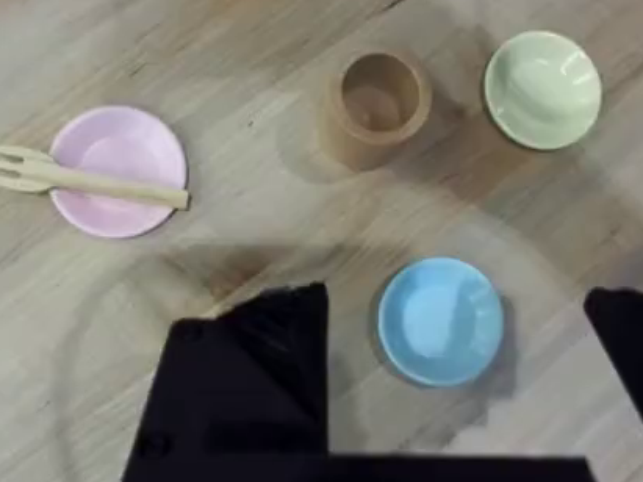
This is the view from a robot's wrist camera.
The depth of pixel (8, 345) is 33 centimeters.
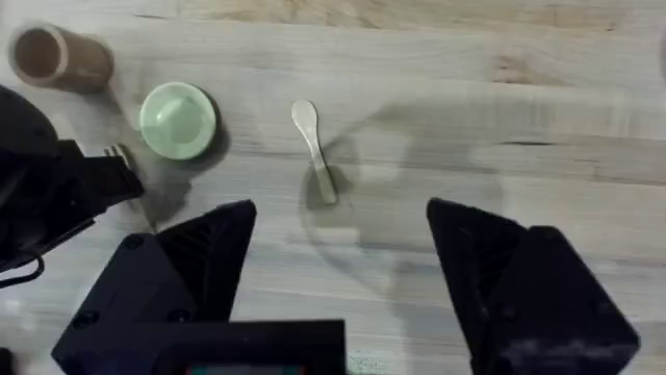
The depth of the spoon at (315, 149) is 40 centimeters.
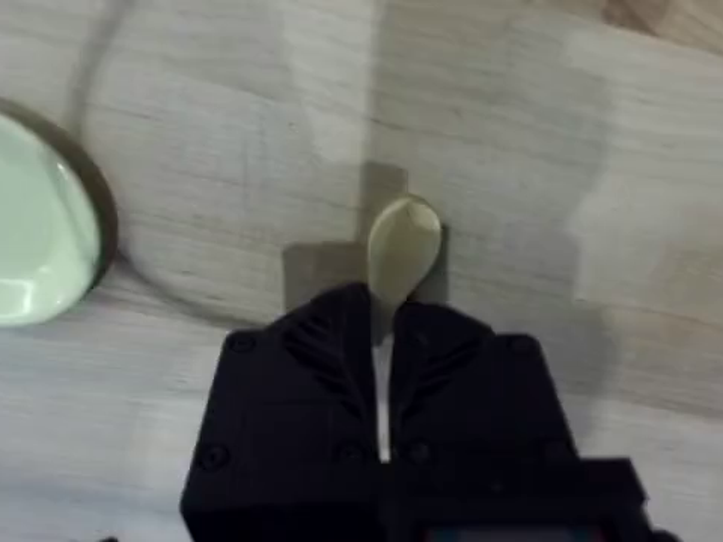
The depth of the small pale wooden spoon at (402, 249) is 20 centimeters.
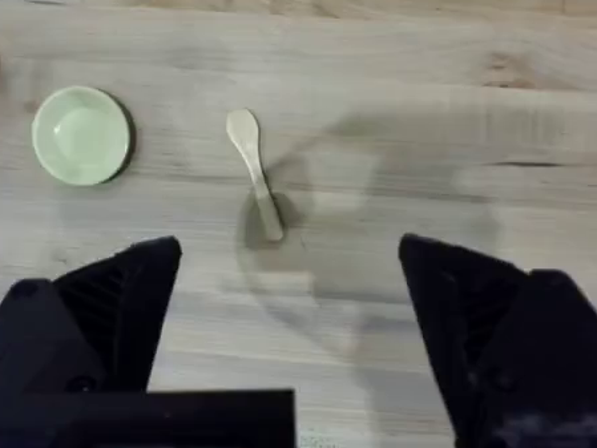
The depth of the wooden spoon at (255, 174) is 39 centimeters.
